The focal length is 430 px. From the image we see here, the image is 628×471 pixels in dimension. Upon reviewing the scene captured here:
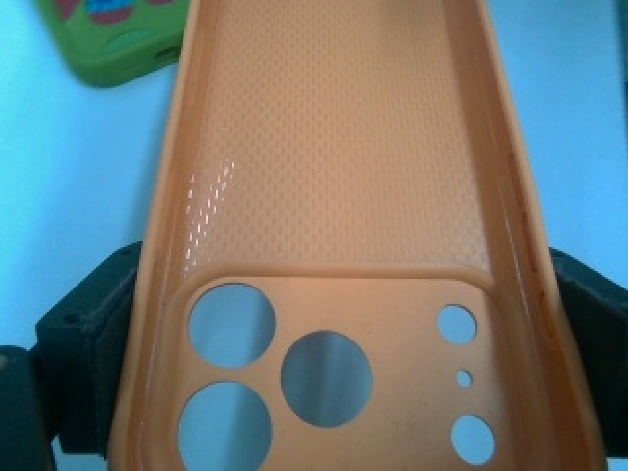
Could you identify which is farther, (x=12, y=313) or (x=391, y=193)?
(x=12, y=313)

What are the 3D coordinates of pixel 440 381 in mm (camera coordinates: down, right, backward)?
(27, 23, -80)

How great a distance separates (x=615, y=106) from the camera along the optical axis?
7.58 inches

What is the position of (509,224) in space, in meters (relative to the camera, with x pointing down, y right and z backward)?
(-0.002, 0.043, -0.096)

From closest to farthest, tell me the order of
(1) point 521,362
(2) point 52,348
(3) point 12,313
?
(2) point 52,348
(1) point 521,362
(3) point 12,313

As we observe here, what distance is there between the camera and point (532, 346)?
82 mm

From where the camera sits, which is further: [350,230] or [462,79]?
[462,79]

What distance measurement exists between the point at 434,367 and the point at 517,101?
0.494ft

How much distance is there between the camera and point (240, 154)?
101mm

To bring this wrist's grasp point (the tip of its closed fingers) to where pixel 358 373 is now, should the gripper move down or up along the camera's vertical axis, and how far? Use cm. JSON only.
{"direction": "down", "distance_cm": 3.6}

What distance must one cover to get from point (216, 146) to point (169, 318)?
43 millimetres

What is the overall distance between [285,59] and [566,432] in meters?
0.107

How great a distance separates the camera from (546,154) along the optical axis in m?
0.180

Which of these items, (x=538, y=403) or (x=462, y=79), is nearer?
(x=538, y=403)

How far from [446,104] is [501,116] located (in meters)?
0.014

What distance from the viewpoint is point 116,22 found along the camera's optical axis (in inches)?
6.73

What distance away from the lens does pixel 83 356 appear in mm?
61

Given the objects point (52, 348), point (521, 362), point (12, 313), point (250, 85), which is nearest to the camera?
point (52, 348)

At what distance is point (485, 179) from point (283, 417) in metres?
0.069

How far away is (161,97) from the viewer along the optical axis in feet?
0.566

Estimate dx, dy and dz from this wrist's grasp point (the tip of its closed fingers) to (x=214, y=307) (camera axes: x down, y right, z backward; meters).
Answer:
(0.017, -0.039, -0.030)

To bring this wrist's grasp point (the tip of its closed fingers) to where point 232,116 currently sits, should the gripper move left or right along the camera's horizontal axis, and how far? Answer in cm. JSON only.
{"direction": "left", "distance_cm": 2.5}

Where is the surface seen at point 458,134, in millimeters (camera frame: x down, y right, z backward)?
(-25, 35, -107)

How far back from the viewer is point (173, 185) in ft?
0.307

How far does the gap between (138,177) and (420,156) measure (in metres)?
0.109

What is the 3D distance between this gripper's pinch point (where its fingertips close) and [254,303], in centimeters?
4.3

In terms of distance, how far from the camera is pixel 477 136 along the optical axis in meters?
0.107
